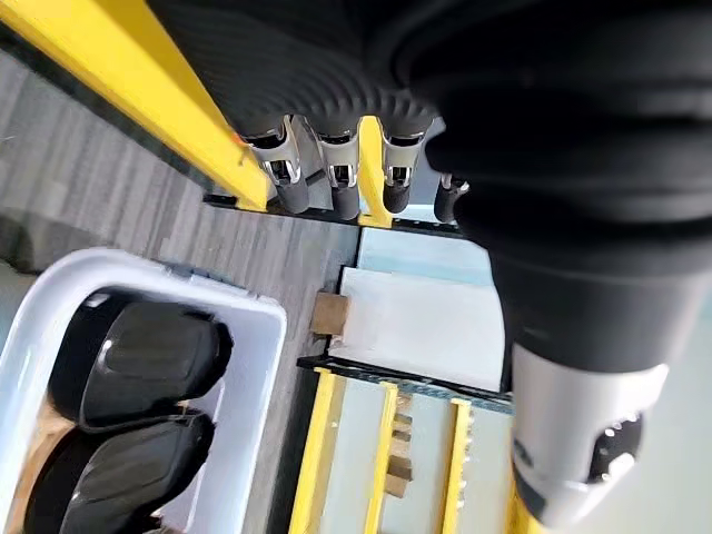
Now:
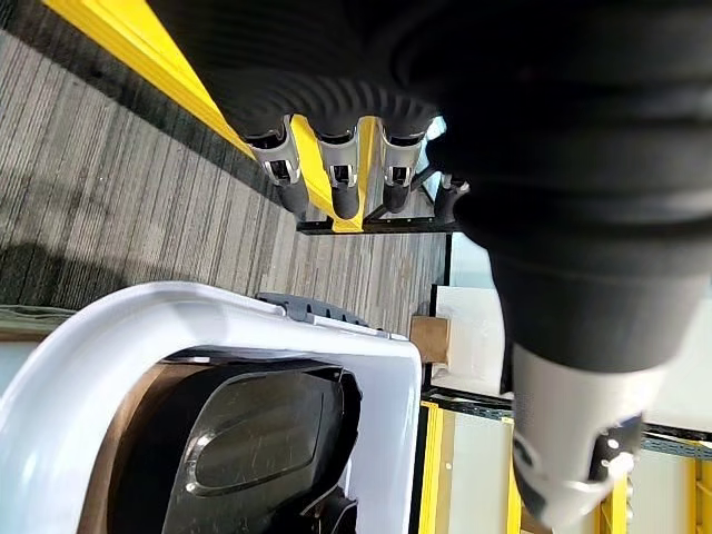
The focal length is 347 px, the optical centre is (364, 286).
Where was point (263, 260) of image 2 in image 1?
[164, 225]
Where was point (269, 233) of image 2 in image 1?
[173, 200]
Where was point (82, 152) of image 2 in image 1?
out of view
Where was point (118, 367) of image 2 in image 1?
[62, 286]
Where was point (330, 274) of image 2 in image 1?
[235, 245]
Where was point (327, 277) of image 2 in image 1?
[231, 247]
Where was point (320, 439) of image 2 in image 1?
[196, 366]
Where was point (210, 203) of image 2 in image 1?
[115, 167]
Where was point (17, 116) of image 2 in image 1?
out of view
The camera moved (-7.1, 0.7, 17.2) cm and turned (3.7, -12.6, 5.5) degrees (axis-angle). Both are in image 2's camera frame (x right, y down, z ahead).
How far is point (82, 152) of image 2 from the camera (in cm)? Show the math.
Match in image 1: out of view, so can't triangulate
Estimated depth ≈ 50.5 cm
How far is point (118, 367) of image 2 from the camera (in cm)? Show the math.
Match in image 1: (62, 286)
Lens distortion: small
With the camera's turn undone = (62, 286) rotated by (-3.7, 12.6, -5.5) degrees = (177, 329)
Parallax in x = 177 - 118 = 59 px
Pixels from centre = 177 - 364 = -187 px
Depth = (focal length × move right - pixels from centre × move ahead) / parallax = (347 × (-7.1) - (-187) × 17.2) / 59 = (-2463.7 - (-3216.4)) / 59 = 752.7 / 59 = 12.8 cm
